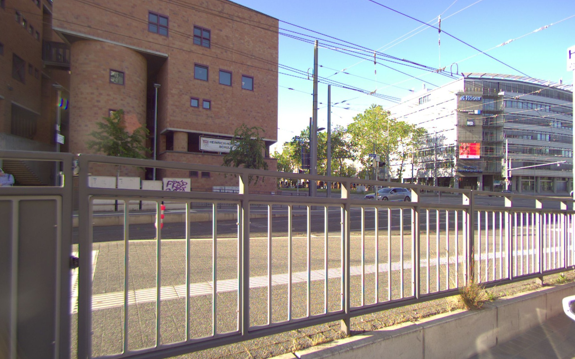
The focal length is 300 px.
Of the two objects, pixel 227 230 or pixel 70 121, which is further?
pixel 70 121

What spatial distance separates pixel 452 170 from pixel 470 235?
67.4 metres

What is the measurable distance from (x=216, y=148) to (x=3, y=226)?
75.0 feet

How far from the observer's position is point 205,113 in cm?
3005

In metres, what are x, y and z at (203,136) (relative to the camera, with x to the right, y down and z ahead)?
(-8.50, -4.16, 30.07)

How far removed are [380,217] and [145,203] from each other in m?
10.0

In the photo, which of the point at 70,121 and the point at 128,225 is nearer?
the point at 128,225

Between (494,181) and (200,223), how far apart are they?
76711mm

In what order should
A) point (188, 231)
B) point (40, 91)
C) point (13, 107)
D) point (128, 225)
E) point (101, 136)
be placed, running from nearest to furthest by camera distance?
1. point (188, 231)
2. point (128, 225)
3. point (101, 136)
4. point (13, 107)
5. point (40, 91)

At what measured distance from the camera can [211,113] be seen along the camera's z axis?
30424mm

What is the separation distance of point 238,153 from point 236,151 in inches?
38.6

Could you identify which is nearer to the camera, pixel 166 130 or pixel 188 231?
pixel 188 231

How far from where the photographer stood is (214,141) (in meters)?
30.7

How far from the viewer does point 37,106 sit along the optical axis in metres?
31.4

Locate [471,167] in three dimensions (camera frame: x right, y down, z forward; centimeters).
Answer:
(4021, -257, 6485)

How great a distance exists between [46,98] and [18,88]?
6173 millimetres

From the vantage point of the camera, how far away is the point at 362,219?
11.6m

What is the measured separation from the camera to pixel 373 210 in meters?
16.2

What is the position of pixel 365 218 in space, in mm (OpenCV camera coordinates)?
(3225, 1556, 12308)

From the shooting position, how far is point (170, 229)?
8.62 m

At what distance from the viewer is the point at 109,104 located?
83.4 feet

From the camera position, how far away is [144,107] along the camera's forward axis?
29160 millimetres

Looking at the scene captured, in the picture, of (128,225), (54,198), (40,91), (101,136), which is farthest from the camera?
(40,91)
